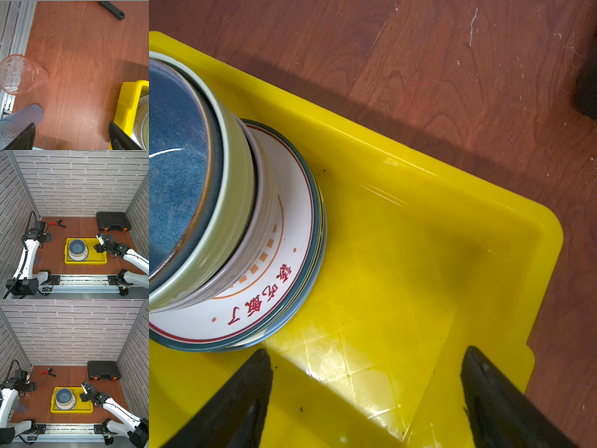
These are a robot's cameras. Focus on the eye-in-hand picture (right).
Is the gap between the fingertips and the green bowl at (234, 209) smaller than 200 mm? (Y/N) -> Y.
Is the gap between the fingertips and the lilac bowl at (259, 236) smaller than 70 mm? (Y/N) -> N.
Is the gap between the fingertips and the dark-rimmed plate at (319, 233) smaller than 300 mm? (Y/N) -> Y.
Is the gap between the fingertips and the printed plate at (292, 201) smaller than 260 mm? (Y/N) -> Y.
